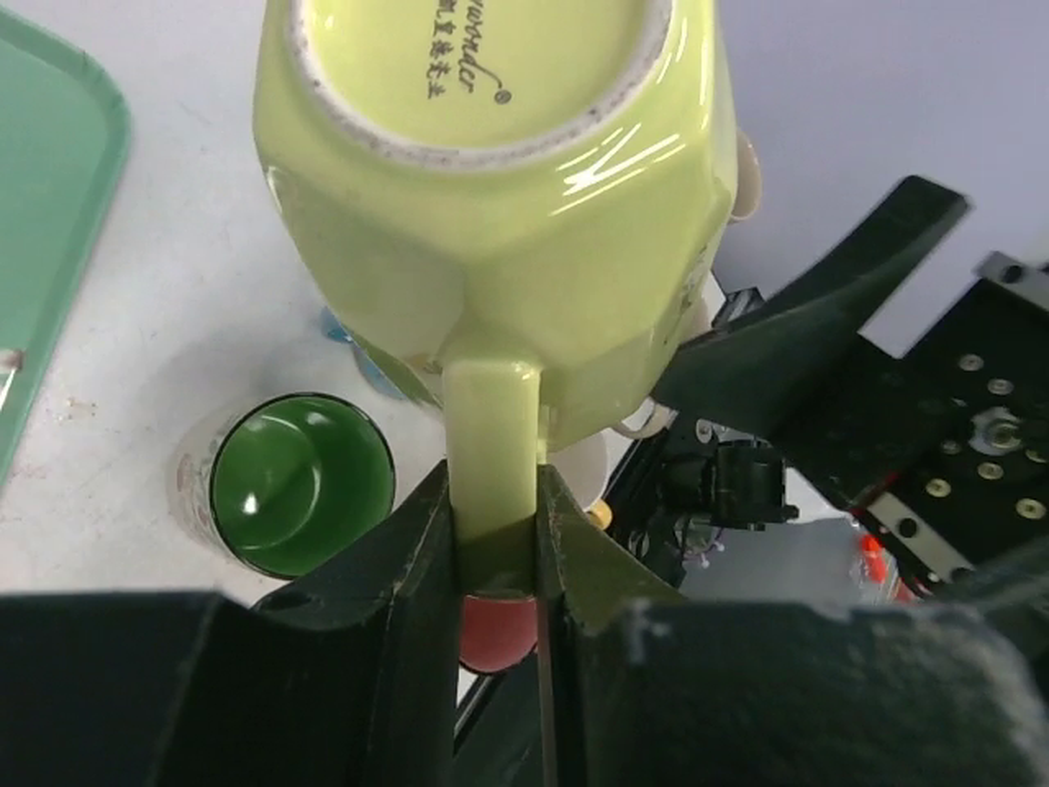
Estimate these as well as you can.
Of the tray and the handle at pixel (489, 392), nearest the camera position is the handle.
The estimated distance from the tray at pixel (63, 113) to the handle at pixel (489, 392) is 41.6 cm.
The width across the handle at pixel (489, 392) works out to 1.4 cm.
